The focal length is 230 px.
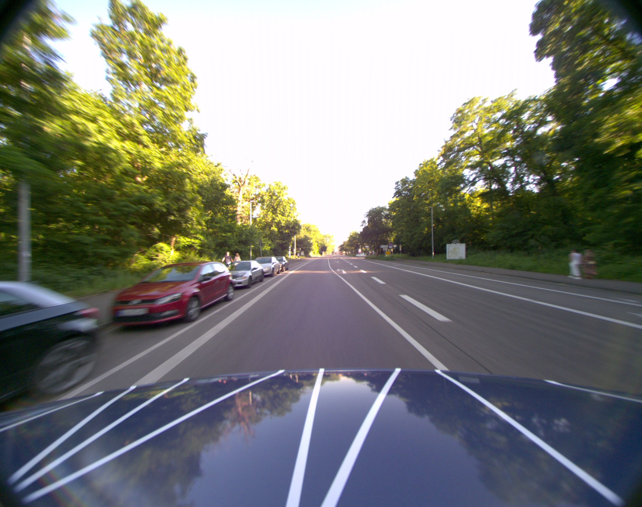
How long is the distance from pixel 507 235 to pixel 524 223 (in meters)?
2.17

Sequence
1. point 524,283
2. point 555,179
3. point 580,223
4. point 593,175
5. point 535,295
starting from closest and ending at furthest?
point 535,295
point 524,283
point 593,175
point 580,223
point 555,179

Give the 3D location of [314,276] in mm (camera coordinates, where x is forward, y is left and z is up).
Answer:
(16311, 523, -1480)

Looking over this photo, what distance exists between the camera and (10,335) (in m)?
2.32

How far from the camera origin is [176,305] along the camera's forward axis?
16.5 ft

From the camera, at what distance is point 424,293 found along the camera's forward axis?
878 centimetres

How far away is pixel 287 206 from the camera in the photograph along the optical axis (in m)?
51.4

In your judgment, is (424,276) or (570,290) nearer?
(570,290)

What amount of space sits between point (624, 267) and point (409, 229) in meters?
29.2

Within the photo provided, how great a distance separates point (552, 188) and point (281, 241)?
145 ft

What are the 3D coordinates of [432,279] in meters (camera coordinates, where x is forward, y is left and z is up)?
(13.23, -6.46, -1.38)

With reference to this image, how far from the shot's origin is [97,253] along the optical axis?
1006 cm

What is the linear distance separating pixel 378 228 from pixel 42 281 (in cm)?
4971

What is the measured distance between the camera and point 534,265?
16622mm

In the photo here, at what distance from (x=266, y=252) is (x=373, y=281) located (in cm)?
2780

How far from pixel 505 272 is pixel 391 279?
9.90m

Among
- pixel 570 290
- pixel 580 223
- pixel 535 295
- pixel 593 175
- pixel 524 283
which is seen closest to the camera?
pixel 535 295

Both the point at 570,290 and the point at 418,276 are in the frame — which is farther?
the point at 418,276

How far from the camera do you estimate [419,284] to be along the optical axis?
37.3ft

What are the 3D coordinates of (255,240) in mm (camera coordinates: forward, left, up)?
(27706, 8230, 1973)

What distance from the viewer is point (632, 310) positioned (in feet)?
21.3

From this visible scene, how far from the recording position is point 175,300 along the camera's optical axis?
4.98 metres

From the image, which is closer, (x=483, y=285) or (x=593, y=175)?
(x=483, y=285)
